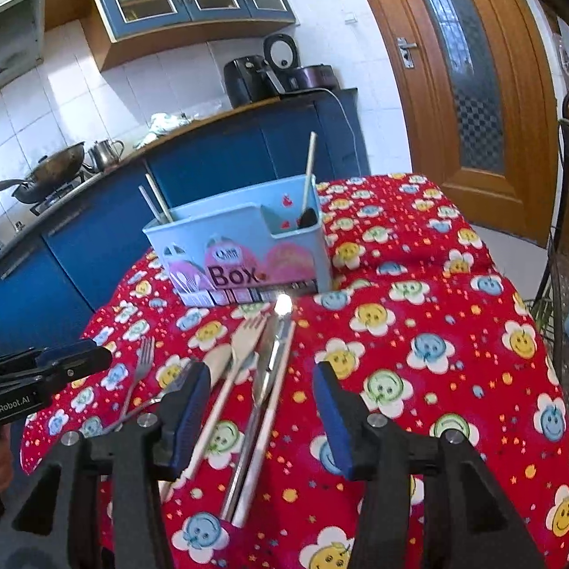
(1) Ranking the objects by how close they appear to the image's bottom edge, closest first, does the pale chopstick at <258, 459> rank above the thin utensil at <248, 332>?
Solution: Yes
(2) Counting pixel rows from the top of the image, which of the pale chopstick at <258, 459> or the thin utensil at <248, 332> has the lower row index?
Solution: The thin utensil
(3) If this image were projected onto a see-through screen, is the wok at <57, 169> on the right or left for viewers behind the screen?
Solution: Right
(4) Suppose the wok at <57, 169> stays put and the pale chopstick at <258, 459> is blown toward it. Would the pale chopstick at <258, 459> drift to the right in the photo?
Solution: No
